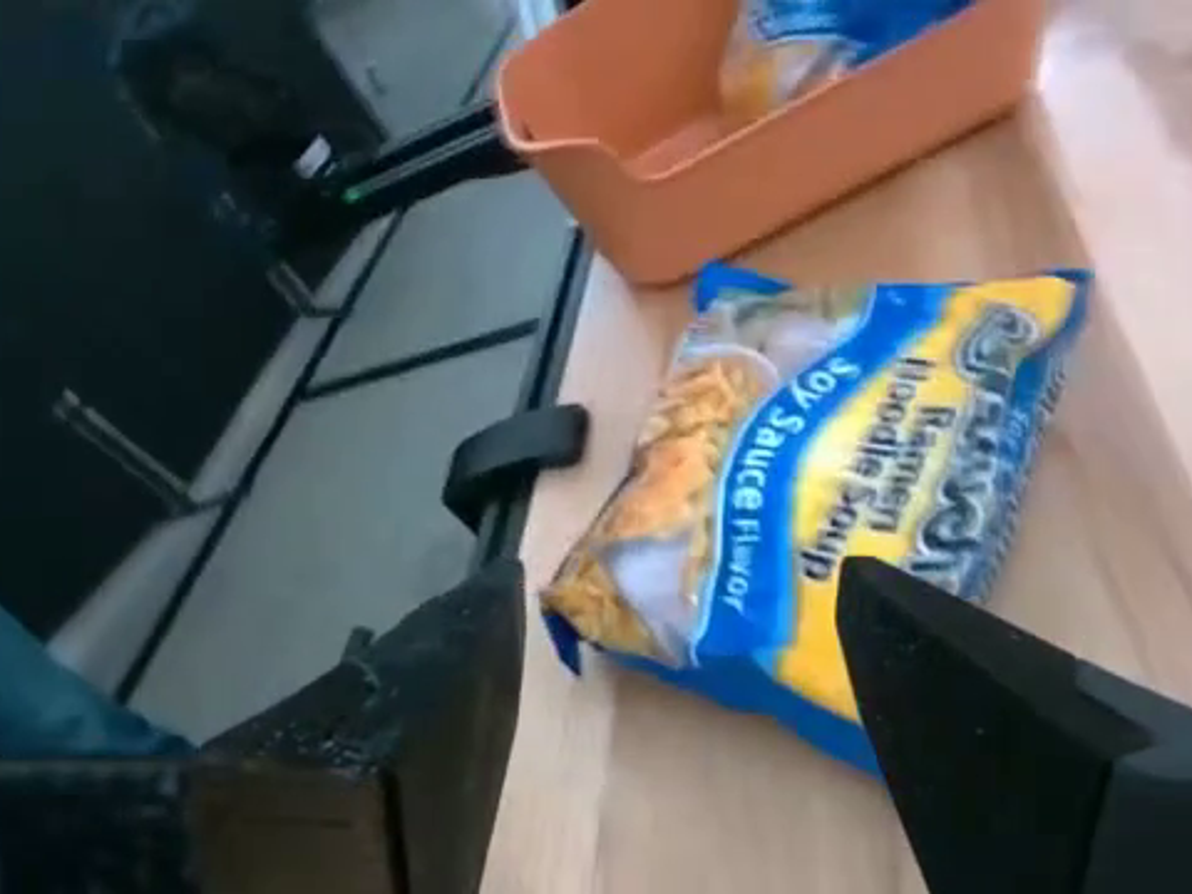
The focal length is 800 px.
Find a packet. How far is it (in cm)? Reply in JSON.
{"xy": [848, 520], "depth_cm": 18.4}
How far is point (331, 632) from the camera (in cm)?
164.8
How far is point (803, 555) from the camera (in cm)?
18.2
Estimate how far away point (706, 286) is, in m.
0.261
